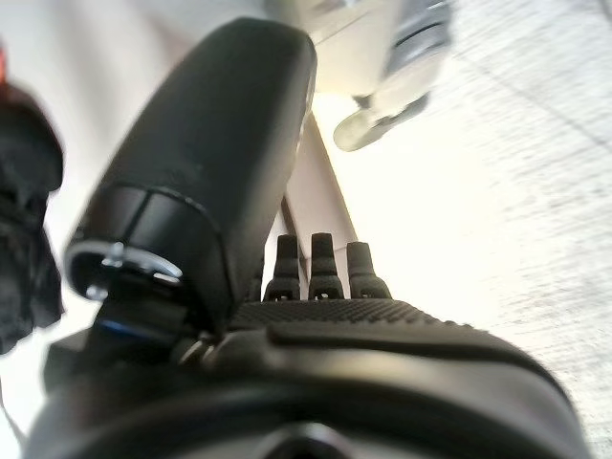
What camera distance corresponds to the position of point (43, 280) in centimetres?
35.5

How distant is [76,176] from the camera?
1.170 feet

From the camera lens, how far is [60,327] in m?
0.39

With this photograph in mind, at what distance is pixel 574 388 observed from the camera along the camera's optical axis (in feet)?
2.01

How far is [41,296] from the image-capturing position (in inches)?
14.13

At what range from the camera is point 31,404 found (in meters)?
0.46

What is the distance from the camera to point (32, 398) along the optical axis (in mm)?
457

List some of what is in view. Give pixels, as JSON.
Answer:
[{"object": "black garment", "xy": [23, 230]}]

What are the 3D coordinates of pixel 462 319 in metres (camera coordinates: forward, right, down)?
(0.682, 0.425, 0.220)

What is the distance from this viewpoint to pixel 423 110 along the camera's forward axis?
0.63m
